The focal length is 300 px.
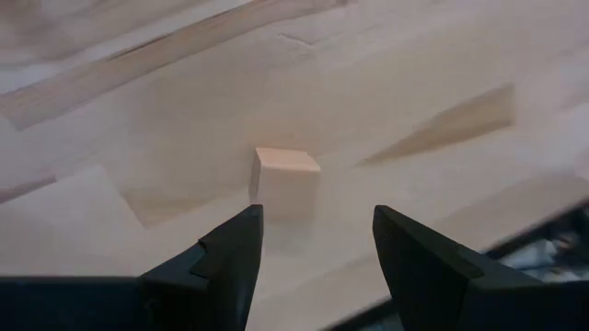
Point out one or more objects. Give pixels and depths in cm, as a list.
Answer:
- small tan cube (286, 179): 14.2 cm

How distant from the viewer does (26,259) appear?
0.157 meters

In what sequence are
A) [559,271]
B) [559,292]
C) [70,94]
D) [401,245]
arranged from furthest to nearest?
[559,271], [70,94], [401,245], [559,292]

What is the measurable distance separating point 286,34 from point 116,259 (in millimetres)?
156

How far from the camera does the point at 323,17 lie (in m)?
0.150

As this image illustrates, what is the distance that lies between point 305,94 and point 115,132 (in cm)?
9.8

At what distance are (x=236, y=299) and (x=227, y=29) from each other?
12.2 centimetres

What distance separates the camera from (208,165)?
6.39 inches

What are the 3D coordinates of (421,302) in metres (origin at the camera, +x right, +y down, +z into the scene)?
(0.032, 0.035, 0.076)

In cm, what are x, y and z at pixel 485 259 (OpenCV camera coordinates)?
(4.3, 2.1, 6.8)

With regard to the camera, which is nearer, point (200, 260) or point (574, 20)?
point (200, 260)

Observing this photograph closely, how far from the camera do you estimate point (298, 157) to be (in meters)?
0.159

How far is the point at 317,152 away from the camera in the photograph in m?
0.176

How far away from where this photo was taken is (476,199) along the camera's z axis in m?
0.223

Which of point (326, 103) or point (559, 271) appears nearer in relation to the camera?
point (326, 103)

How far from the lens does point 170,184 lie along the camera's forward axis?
0.161m

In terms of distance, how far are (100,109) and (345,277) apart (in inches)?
7.33

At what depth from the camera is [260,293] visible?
0.205 m
